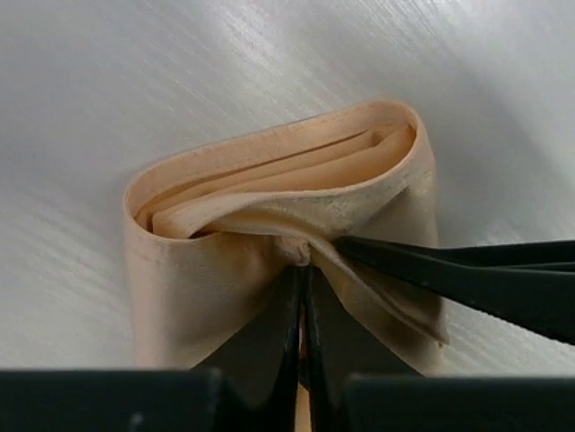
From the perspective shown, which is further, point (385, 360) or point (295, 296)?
point (295, 296)

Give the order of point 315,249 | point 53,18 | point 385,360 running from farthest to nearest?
point 315,249, point 53,18, point 385,360

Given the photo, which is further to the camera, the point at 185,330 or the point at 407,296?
the point at 407,296

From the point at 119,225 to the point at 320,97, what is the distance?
0.061 metres

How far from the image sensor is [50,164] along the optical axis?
0.131m

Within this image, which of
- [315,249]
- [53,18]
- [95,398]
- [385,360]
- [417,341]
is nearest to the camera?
[95,398]

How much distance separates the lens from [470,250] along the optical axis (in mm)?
145

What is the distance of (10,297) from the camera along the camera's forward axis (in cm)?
14.1

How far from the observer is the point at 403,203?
14.4 centimetres

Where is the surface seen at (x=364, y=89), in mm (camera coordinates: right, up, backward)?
(20, 33, -141)

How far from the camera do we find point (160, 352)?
0.464 feet

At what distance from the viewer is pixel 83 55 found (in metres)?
0.123

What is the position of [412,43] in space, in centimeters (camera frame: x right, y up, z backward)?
(3.3, 4.5, -13.9)

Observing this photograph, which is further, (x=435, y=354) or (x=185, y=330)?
(x=435, y=354)

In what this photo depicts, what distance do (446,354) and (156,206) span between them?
0.113 m

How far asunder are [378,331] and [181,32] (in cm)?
10.0

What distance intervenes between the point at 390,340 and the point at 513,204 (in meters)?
0.057

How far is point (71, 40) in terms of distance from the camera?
12.2cm

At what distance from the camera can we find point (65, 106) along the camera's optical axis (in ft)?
0.416

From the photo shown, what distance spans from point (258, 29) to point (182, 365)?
3.38 inches

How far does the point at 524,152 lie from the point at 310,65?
2.87 inches

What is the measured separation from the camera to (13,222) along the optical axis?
0.134 m

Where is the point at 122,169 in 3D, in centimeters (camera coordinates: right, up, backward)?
(-4.1, 1.2, -13.5)
